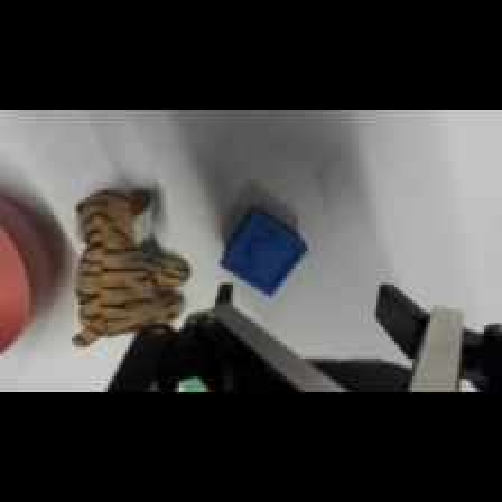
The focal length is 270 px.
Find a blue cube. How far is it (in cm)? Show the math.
Location: (263, 249)
Opposite edges: (235, 233), (291, 270)
Apparent span = √((291 - 235)² + (270 - 233)²) = 67 px
Actual span ≈ 5.7 cm
Depth = focal length · actual span / apparent span = 270 · 5.7 / 67 = 23.0 cm
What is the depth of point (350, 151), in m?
0.26
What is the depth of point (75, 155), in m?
0.25
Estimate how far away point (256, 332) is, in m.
0.10
